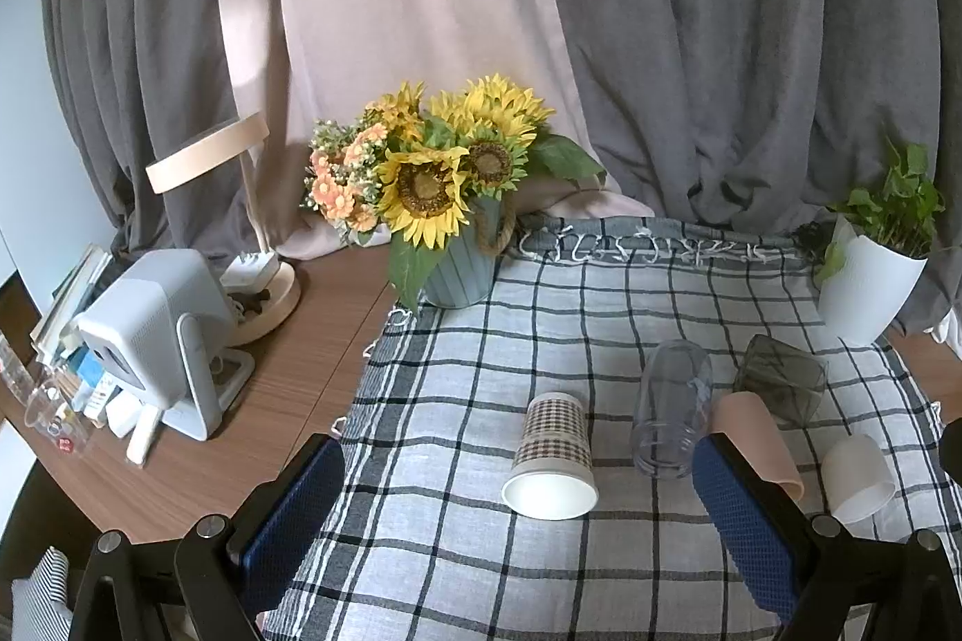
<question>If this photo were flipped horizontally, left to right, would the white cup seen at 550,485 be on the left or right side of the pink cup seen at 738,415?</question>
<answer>right</answer>
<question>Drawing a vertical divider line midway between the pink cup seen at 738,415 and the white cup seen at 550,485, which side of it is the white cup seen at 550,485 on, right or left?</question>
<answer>left</answer>
